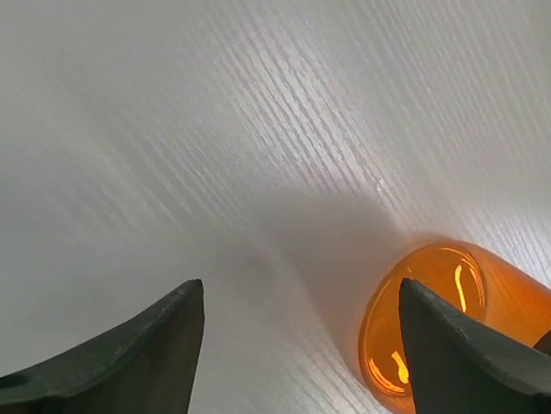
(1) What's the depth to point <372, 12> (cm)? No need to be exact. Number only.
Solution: 19
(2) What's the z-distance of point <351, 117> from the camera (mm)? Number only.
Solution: 192
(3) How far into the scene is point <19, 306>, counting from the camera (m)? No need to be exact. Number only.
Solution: 0.16
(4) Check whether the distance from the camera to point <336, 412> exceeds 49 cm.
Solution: No.
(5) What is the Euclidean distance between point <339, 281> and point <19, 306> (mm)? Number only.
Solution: 120
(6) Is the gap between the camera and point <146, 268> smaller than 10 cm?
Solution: No.
